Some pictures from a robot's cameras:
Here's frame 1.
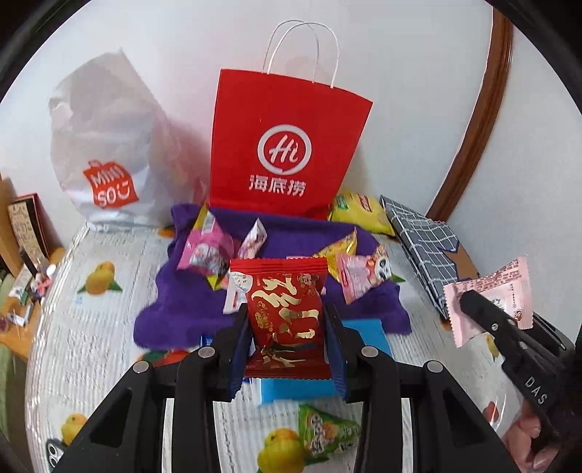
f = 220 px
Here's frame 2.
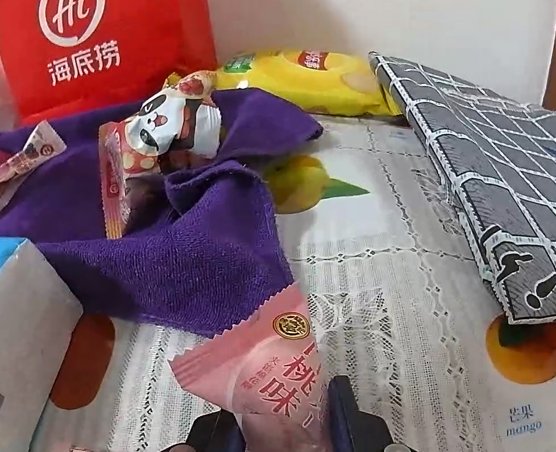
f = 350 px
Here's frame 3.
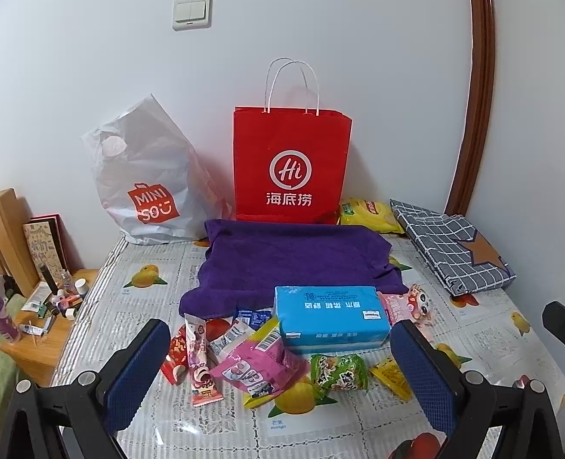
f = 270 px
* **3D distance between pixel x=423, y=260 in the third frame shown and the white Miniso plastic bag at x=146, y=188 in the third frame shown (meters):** 0.61
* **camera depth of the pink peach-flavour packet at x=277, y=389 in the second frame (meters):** 0.09
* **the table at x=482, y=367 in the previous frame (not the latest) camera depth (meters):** 0.11
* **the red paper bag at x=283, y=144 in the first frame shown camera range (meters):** 0.31
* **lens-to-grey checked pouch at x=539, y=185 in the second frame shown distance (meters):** 0.19
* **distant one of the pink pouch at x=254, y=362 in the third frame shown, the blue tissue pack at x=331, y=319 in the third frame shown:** blue tissue pack
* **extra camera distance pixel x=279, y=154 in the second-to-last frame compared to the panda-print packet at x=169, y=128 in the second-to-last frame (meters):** 0.07
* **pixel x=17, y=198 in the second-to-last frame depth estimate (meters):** 0.25
